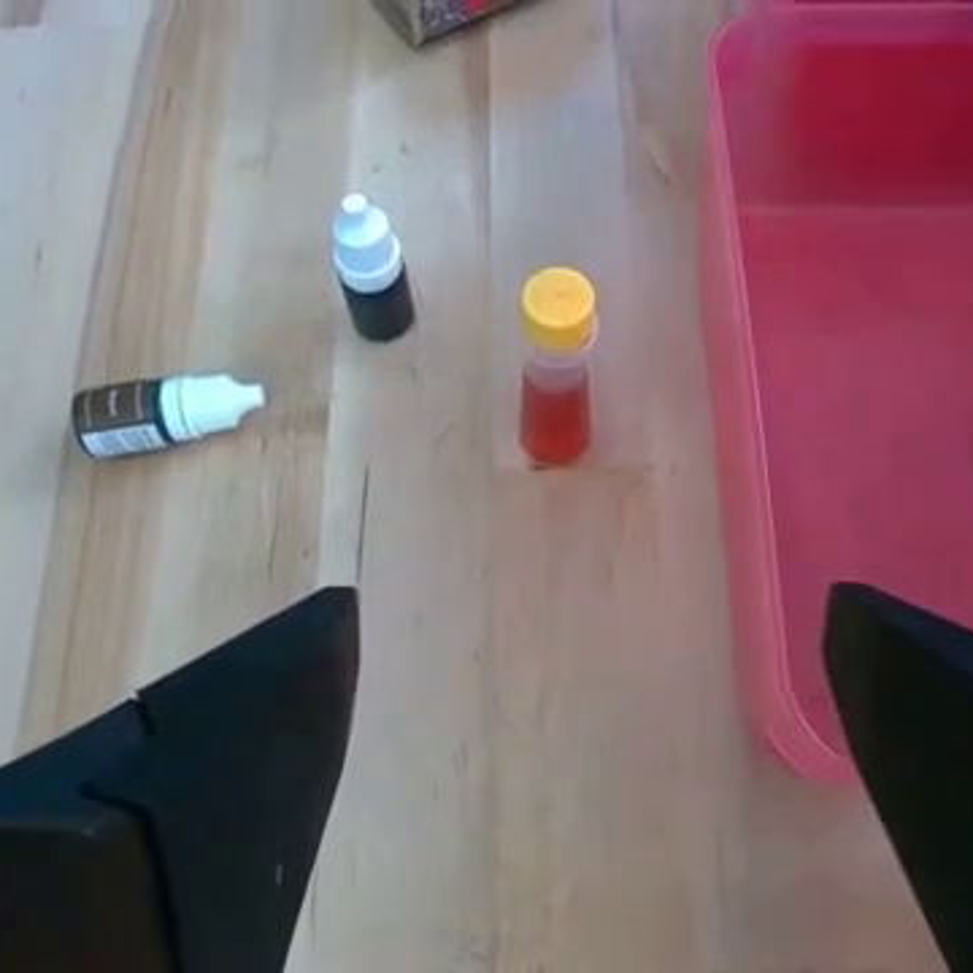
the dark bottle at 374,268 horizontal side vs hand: left
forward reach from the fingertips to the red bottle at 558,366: 9.9 cm
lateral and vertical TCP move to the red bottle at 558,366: left 0.5 cm and up 1.0 cm
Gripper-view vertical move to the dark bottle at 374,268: up
